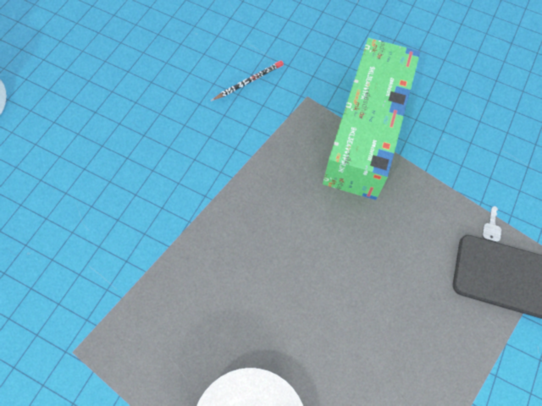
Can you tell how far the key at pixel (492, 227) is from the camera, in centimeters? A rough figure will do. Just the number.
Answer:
60
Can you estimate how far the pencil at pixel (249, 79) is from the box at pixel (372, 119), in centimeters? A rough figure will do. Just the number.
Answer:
19
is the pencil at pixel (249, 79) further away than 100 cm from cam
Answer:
no
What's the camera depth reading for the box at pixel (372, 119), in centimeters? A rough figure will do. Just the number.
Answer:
58
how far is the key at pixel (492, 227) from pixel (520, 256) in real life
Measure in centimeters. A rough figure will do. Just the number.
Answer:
4
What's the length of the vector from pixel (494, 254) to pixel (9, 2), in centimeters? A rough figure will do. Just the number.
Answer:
75
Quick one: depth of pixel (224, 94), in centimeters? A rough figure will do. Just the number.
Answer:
67
